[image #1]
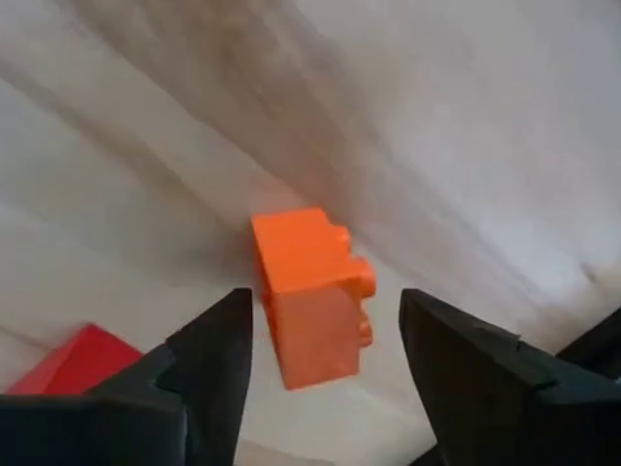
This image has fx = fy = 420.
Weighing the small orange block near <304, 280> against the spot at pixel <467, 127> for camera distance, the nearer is the small orange block near <304, 280>.
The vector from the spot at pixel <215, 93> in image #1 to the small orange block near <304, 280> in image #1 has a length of 4.6 cm.
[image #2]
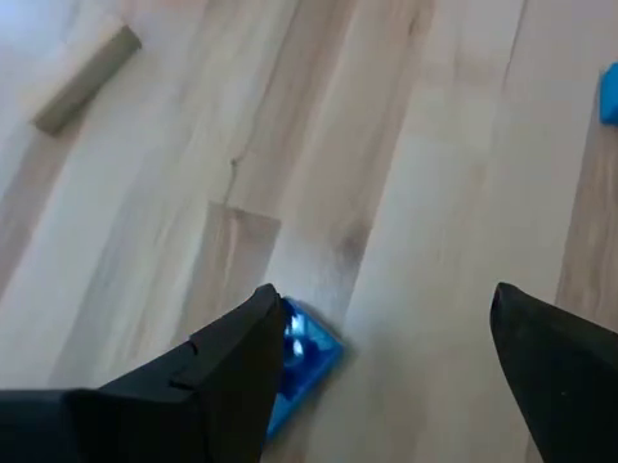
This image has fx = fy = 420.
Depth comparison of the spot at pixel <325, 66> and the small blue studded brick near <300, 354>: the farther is the spot at pixel <325, 66>.
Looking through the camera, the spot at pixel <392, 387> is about 17.8 cm away.
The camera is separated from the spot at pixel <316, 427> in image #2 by 18.1 cm.
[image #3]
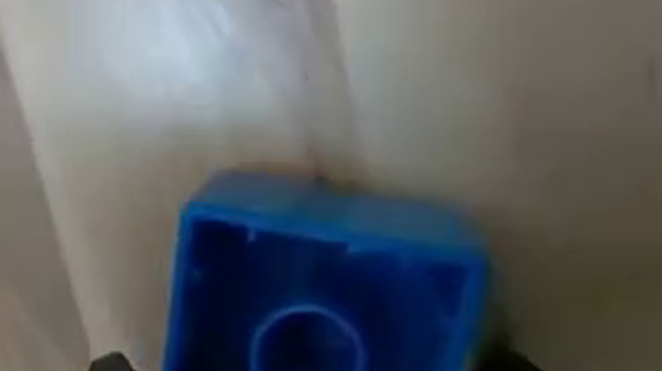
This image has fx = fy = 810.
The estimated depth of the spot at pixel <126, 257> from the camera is 10.8 cm.
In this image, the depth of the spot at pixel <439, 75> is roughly 10.1 cm.
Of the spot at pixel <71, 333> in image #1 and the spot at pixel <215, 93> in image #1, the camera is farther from the spot at pixel <71, 333> in image #1.
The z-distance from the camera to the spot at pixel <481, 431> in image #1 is 7.0 cm.
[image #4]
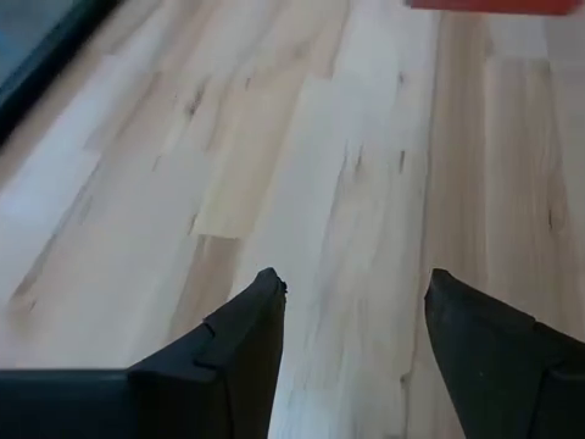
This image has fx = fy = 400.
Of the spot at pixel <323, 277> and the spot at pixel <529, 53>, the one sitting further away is the spot at pixel <529, 53>.
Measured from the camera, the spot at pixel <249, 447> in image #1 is 16.5 cm away.
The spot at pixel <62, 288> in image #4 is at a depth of 23.8 cm.
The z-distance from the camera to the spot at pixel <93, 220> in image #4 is 26.4 cm.
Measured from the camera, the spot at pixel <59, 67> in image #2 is 24.1 cm away.
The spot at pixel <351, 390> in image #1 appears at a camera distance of 16.3 cm.
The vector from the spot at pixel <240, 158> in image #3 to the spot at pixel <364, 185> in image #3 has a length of 1.6 cm.
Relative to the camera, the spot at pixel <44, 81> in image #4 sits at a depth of 35.6 cm.
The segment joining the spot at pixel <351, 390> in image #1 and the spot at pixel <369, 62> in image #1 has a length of 11.9 cm.
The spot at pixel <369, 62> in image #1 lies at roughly 10.0 cm from the camera.
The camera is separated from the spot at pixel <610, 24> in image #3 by 9.9 cm.
